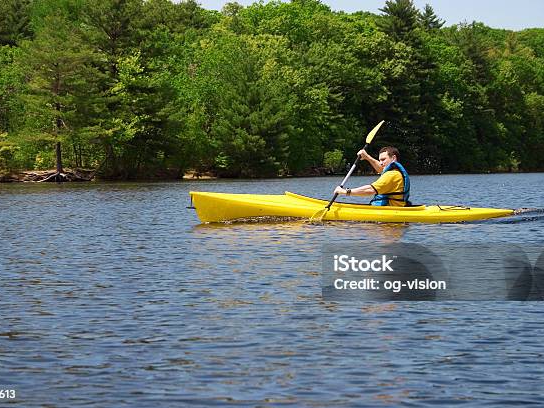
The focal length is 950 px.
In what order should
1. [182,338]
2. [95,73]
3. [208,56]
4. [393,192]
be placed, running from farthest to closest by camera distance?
[208,56] > [95,73] > [393,192] > [182,338]

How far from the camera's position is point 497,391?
761 cm

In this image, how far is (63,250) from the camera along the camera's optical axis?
18.1m

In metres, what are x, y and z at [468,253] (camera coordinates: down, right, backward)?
(0.87, 3.47, -16.86)

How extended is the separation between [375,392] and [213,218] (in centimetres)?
1571

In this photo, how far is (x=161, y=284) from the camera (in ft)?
43.7

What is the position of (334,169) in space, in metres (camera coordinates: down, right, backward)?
(-2.66, 4.82, -73.46)

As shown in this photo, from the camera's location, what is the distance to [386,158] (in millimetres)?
21952

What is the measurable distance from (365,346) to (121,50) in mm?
55892

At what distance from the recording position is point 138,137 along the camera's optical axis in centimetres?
6080

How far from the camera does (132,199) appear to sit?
122 ft

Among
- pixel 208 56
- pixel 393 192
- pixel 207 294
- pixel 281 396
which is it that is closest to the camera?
pixel 281 396

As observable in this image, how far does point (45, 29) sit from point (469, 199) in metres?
33.7

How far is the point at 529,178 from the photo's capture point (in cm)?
7004

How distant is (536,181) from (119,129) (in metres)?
27.0

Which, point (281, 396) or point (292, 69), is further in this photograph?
point (292, 69)

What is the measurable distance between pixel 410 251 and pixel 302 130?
5302cm

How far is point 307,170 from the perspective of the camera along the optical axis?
72.6 metres

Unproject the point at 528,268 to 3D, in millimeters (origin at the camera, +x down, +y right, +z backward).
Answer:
(1045, 4155, -15460)

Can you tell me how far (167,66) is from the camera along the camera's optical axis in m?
71.0

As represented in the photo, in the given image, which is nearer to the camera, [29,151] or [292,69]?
[29,151]

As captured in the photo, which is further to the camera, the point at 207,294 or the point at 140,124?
the point at 140,124

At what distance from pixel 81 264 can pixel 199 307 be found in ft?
16.5
